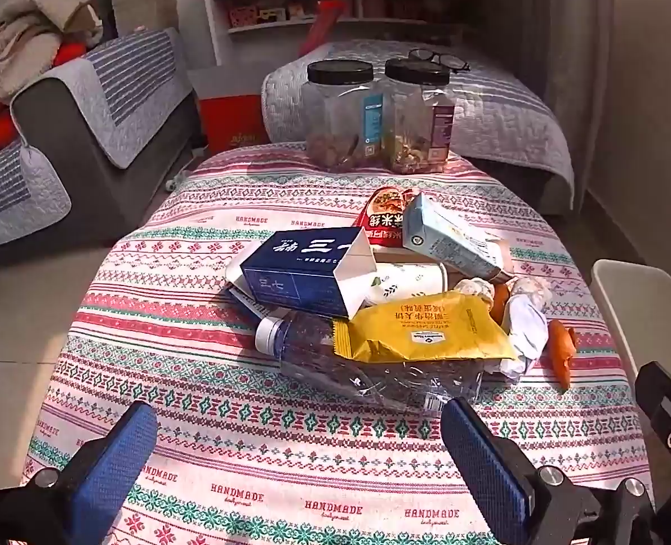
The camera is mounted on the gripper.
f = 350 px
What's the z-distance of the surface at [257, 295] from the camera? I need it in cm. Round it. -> 31
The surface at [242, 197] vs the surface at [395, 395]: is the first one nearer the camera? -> Nope.
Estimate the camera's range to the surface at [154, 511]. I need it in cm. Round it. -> 19
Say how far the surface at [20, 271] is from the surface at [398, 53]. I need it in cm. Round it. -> 126
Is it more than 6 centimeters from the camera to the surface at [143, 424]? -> Yep.
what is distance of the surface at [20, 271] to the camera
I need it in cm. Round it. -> 78
